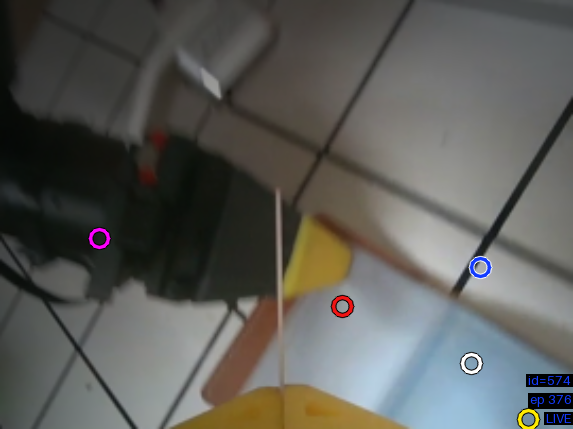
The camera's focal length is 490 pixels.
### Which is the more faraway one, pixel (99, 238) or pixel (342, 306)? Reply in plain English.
Of pixel (99, 238) and pixel (342, 306), the one with the larger depth is pixel (342, 306).

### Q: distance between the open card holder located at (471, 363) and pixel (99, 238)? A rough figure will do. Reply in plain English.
Measured point to point, the open card holder located at (471, 363) and pixel (99, 238) are 15 cm apart.

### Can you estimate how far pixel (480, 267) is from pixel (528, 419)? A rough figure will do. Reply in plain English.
The actual distance between pixel (528, 419) and pixel (480, 267) is close to 6 cm.

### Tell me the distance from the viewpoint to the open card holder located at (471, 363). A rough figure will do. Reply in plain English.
The camera's distance to the open card holder located at (471, 363) comes out to 20 cm.

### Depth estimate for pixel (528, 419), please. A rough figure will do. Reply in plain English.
From where the picture was taken, pixel (528, 419) is about 18 cm away.

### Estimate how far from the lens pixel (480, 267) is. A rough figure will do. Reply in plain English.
The depth of pixel (480, 267) is 21 cm.

